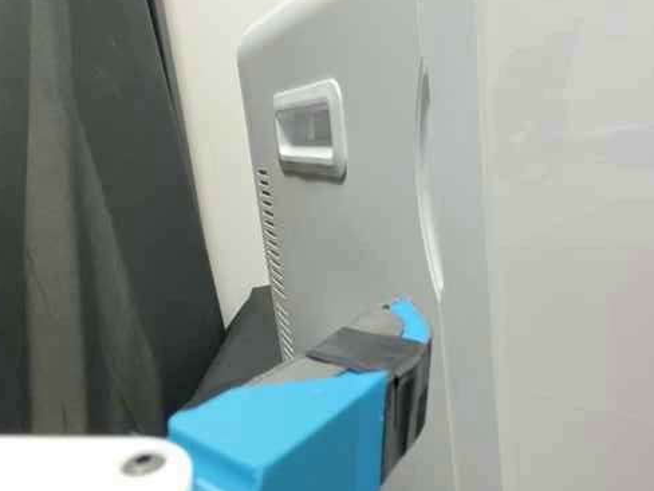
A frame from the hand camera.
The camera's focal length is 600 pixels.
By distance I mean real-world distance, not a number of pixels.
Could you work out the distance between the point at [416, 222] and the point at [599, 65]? Estimated: 3 in.
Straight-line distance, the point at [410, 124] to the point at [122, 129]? It comes to 21 in.
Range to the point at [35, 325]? Around 25 in.
